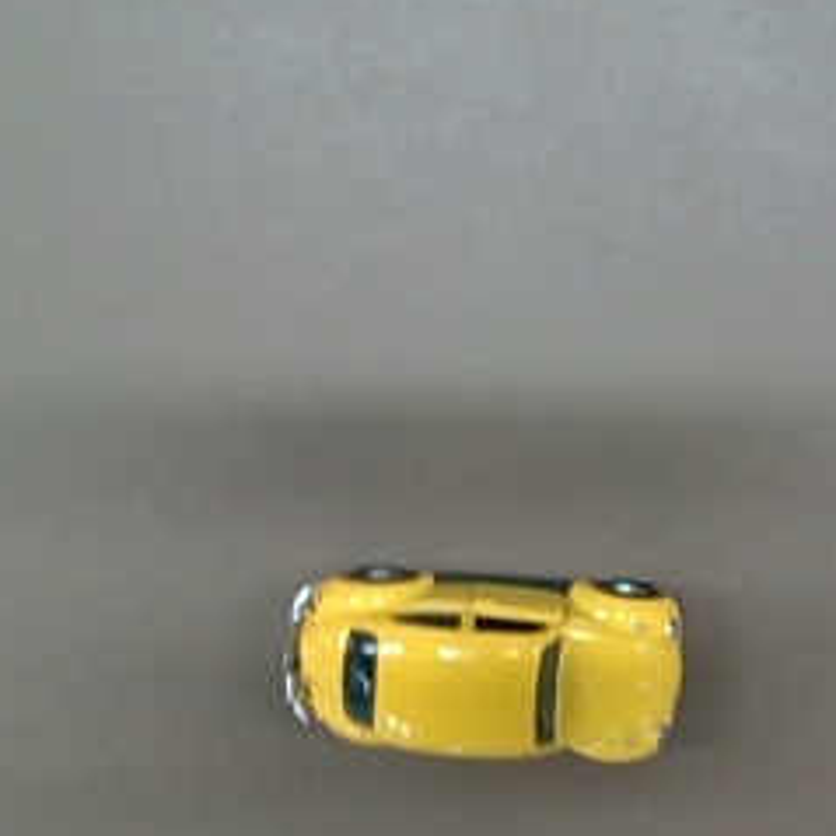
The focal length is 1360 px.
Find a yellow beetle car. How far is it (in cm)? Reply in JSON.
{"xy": [421, 662], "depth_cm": 35.6}
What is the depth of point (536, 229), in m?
0.378
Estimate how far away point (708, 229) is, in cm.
37.9
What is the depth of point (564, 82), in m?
0.373
